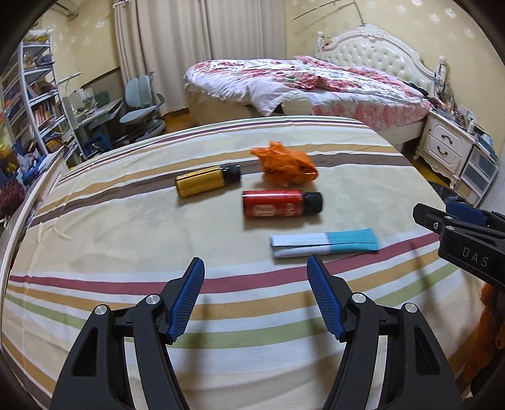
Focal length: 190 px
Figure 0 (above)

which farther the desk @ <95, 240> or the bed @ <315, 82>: the bed
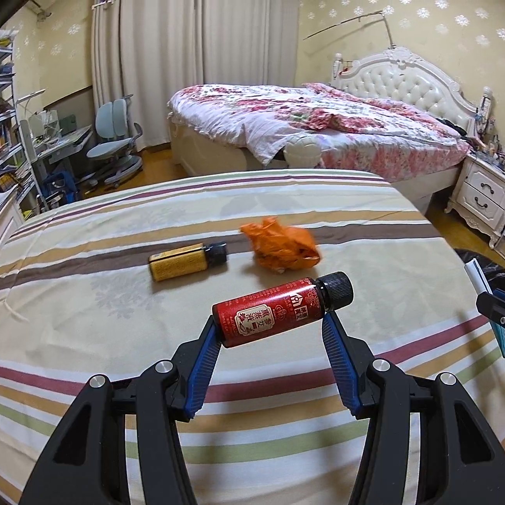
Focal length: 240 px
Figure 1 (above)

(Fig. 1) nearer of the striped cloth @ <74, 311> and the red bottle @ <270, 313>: the red bottle
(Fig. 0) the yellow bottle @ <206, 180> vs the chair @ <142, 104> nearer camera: the yellow bottle
